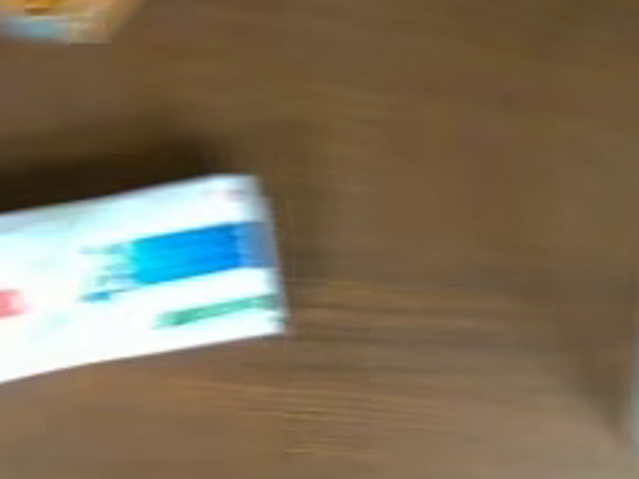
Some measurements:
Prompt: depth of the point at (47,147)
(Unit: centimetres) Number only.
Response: 29.7

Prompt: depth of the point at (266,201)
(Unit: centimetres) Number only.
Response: 30.4

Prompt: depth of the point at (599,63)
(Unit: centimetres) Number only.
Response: 31.3

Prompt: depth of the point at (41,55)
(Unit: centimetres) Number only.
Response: 29.6

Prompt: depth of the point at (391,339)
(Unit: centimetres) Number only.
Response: 31.0

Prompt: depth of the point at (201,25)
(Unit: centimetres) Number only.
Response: 30.1

